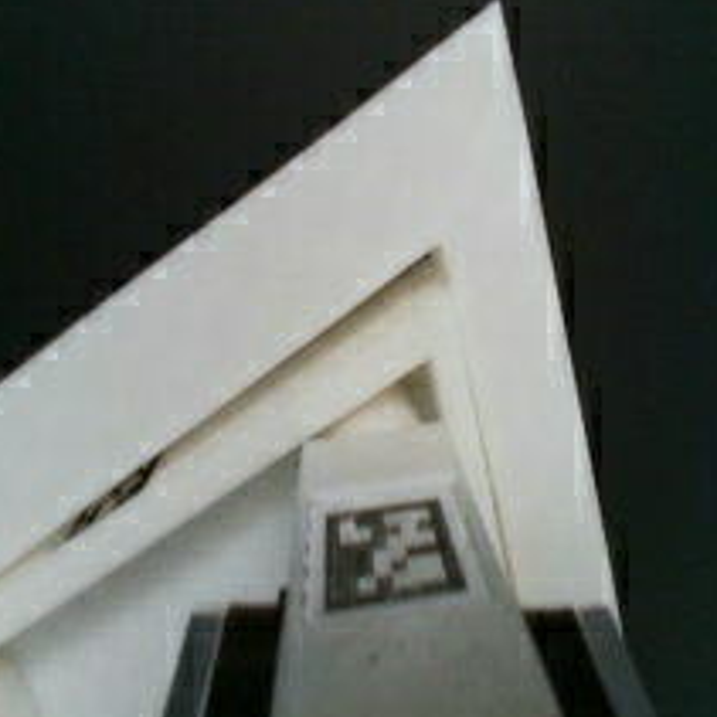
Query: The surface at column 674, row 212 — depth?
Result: 13.9 centimetres
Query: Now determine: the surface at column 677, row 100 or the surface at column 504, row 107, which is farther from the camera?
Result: the surface at column 677, row 100
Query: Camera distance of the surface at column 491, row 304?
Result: 11.0 centimetres
